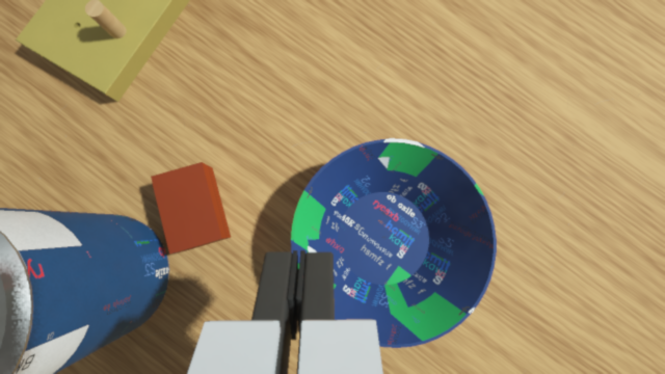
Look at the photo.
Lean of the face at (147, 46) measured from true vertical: 1 deg
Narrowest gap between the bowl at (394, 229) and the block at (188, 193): 1.7 in
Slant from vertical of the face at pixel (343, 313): 37 deg
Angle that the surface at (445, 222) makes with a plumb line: 38 deg
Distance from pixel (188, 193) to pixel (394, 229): 5.0 in
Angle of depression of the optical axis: 83 deg
